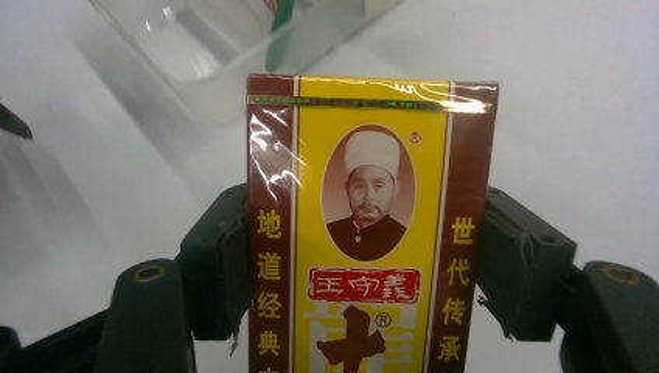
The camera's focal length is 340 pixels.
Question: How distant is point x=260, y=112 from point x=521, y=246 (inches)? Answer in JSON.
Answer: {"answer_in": 2.4}

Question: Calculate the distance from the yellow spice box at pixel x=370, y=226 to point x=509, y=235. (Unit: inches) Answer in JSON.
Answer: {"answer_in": 1.2}

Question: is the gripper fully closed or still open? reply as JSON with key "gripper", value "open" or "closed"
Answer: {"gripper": "open"}

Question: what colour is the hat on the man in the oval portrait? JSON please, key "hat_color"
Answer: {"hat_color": "white"}

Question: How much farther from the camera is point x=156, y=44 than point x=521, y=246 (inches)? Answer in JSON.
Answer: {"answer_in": 7.7}

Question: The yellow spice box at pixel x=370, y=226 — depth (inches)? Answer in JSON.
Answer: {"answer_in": 3.1}

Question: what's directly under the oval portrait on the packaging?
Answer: a red label with white characters

